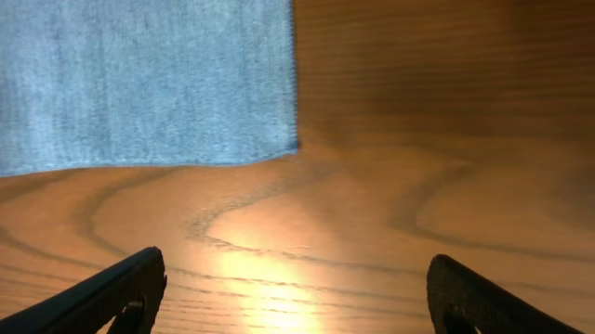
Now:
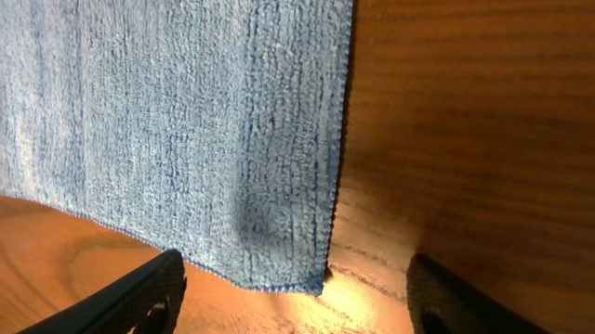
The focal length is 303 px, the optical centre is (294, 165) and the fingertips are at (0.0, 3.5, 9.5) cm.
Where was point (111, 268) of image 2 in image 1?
[138, 204]
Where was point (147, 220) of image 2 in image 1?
[171, 148]
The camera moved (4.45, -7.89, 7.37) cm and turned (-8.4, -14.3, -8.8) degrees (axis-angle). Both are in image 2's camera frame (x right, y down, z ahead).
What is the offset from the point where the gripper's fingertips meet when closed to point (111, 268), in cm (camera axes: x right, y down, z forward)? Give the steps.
Match in image 1: (138, 204)
Lens distortion: small
Corrected for the turn = (138, 204) rotated by (8.4, 14.3, 8.8) degrees = (224, 141)
Parallax in y = 141 - 268 = -127 px
Pixels from centre = 141 - 165 = -24 px
Depth = (focal length · move down - pixels from centre · move ahead) / parallax = (303 · (-7.89) - (-24) · 7.37) / (-127) = (-2390.67 - (-176.88)) / (-127) = -2213.79 / (-127) = 17.4 cm
Right of the camera ≈ -10.7 cm
Down from the camera ≈ 6.0 cm
Offset = (right, down, depth) - fingertips = (-10.7, 6.0, 17.4) - (0.0, 3.5, 9.5) = (-10.7, 2.5, 7.9) cm
If I closed now, would that point be between the fingertips? no
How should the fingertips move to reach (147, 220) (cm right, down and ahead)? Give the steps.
Match in image 1: (171, 148)
Lens distortion: small
Corrected for the turn = (171, 148) rotated by (8.4, 14.3, 8.8) degrees = (258, 93)
Parallax in y = 93 - 220 = -127 px
Pixels from centre = 93 - 165 = -72 px
Depth = (focal length · move down - pixels from centre · move ahead) / parallax = (303 · (-7.89) - (-72) · 7.37) / (-127) = (-2390.67 - (-530.64)) / (-127) = -1860.03 / (-127) = 14.6 cm
Right of the camera = (x - centre x) · depth / focal length = (147 - 294) · 14.6 / 303 = -7.1 cm
Down from the camera = (y - centre y) · depth / focal length = (220 - 165) · 14.6 / 303 = 2.7 cm
Offset = (right, down, depth) - fingertips = (-7.1, 2.7, 14.6) - (0.0, 3.5, 9.5) = (-7.1, -0.8, 5.1) cm
If I closed now, would that point be between the fingertips? no
